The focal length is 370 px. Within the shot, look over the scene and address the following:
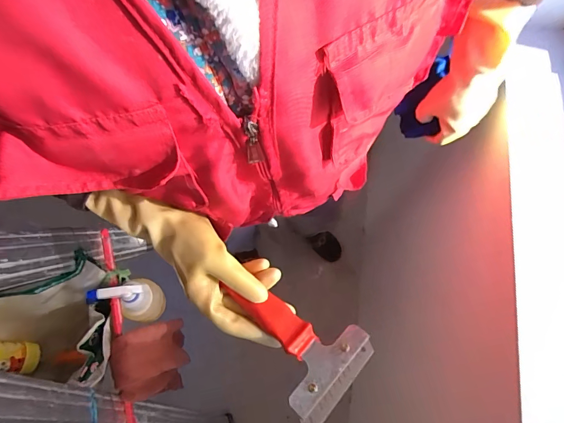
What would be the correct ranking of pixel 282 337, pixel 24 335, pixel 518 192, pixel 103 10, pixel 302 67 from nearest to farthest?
1. pixel 103 10
2. pixel 302 67
3. pixel 282 337
4. pixel 518 192
5. pixel 24 335

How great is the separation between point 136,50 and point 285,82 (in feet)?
0.259

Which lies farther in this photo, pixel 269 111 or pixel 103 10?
pixel 269 111

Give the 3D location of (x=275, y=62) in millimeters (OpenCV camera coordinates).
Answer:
(-4, -78, 196)

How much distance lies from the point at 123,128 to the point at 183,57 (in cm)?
5.7

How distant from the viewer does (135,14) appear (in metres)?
0.171

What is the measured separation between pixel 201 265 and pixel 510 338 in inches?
16.37

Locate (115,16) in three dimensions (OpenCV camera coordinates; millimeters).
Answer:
(-79, -92, 173)

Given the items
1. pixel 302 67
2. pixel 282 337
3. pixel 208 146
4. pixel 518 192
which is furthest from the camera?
pixel 518 192

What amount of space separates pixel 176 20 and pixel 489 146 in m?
0.612

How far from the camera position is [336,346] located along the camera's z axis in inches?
14.41

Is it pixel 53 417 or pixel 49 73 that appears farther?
pixel 53 417

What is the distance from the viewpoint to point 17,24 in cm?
16.7

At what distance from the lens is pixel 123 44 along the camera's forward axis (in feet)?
0.592

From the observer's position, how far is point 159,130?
0.213 metres

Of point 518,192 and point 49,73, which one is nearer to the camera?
point 49,73

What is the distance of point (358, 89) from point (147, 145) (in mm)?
128

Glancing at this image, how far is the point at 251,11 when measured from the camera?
0.573 ft

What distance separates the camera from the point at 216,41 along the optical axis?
0.188 meters

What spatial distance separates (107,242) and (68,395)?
290 millimetres

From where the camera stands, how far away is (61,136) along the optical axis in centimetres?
21.2

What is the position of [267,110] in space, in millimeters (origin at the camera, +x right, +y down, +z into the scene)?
(-9, -59, 218)

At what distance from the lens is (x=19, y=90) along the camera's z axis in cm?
18.6
